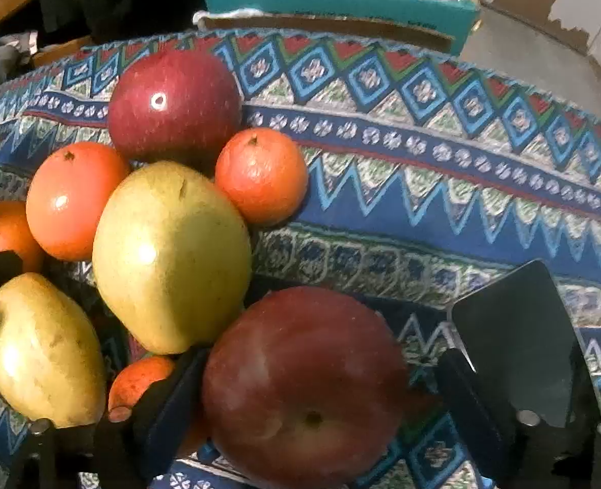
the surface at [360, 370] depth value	0.081 metres.
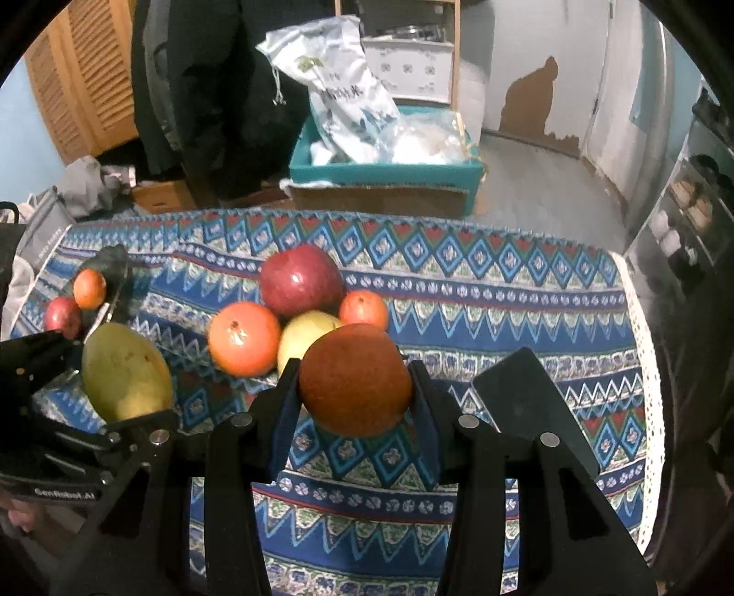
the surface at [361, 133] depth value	0.475 metres.
